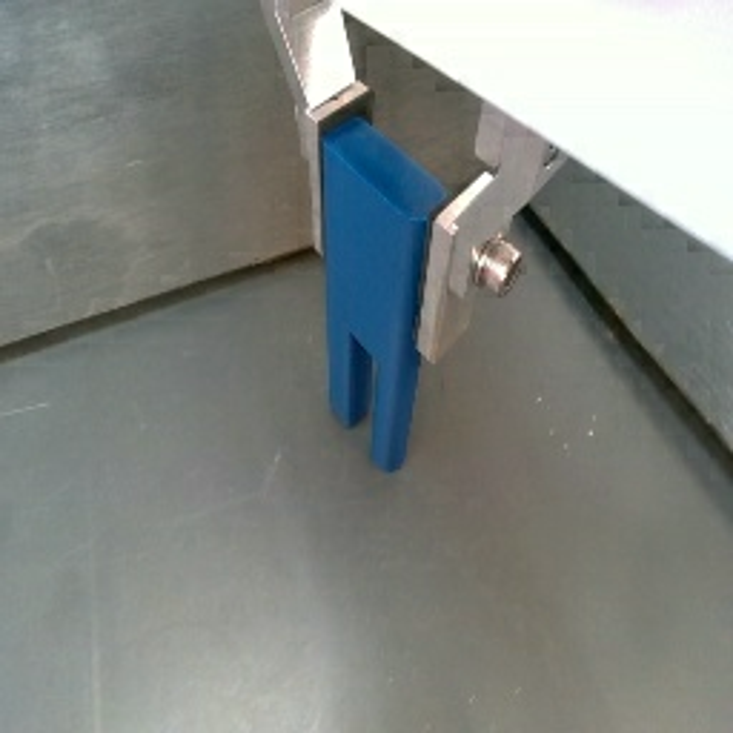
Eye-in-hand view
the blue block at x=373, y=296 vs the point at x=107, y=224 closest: The blue block at x=373, y=296
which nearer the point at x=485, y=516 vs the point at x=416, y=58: The point at x=485, y=516
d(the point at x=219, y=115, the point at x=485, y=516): 194 mm
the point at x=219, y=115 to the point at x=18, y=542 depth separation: 53 mm
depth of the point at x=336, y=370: 189 mm
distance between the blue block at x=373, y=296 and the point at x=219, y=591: 101 mm
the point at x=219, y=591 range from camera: 166 mm
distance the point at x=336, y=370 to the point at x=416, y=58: 145 mm
